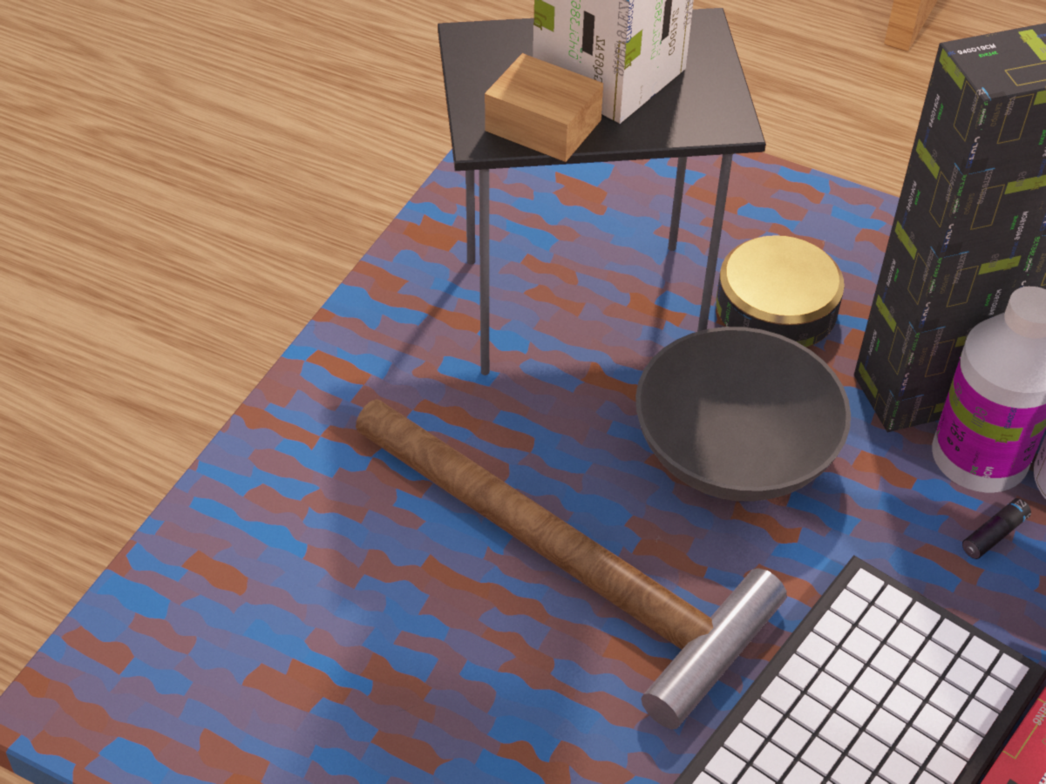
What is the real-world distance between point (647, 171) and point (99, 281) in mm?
971

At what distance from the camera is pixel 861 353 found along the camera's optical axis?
1.070m

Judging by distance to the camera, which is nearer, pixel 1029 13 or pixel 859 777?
pixel 859 777

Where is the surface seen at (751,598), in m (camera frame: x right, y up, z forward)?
(0.134, -0.121, 0.941)

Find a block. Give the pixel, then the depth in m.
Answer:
(543, 106), 0.917 m

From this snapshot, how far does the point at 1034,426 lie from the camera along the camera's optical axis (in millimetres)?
981

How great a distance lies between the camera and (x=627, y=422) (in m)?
1.061

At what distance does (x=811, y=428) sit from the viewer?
3.411ft

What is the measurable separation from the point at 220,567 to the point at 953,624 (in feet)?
1.441

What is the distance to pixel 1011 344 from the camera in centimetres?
94.9

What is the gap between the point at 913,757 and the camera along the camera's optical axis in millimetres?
886

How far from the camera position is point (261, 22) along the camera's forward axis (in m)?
2.319

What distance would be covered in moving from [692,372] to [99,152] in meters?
1.298

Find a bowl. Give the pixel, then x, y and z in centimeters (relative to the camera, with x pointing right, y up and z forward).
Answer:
[742, 413], at (14.5, -1.4, 106.2)

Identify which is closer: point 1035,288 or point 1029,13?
point 1035,288

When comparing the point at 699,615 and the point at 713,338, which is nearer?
the point at 699,615

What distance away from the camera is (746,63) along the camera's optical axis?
89.53 inches

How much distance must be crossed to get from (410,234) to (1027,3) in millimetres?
1528

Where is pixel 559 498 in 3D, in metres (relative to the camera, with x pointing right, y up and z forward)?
(0.023, -0.068, 1.020)
